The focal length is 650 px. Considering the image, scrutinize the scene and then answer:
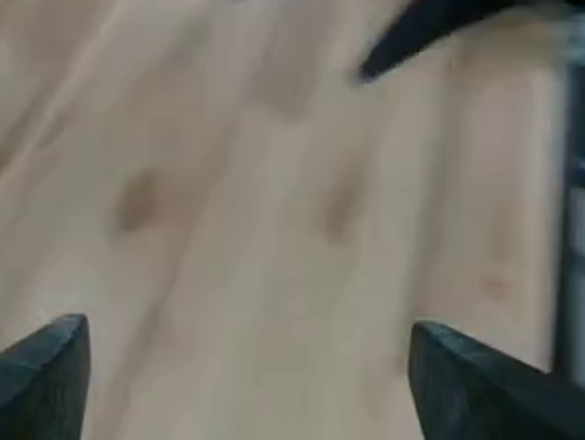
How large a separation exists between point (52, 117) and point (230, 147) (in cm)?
9.9

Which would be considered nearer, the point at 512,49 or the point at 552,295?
the point at 552,295

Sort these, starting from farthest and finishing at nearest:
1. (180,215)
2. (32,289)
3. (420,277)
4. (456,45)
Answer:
(456,45)
(420,277)
(180,215)
(32,289)

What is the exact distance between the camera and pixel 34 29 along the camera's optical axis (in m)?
0.341

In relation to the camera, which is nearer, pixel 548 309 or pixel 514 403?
pixel 514 403

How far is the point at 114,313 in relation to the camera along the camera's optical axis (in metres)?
0.292

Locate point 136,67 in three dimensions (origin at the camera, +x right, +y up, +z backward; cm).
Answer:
(-8.9, 8.7, -36.1)

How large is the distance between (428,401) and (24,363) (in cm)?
6.1

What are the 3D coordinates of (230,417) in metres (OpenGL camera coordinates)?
(-0.029, -0.091, -0.296)

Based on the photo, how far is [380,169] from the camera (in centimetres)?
41.2

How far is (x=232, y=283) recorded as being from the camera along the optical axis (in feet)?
1.075

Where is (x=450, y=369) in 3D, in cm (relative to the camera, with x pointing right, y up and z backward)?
(2.2, -2.1, -9.5)

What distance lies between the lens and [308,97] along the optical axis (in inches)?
16.25

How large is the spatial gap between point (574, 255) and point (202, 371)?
28.2 cm

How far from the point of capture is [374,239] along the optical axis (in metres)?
0.385

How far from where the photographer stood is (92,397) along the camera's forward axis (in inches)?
10.61

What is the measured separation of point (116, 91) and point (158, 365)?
0.153 metres

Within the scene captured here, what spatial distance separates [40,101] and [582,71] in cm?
44.8

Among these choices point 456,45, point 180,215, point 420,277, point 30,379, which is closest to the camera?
point 30,379

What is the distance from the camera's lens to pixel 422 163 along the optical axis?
43.3 centimetres

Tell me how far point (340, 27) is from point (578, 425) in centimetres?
41.4

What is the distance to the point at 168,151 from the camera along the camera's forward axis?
1.136ft

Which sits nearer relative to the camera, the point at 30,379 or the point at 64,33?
the point at 30,379
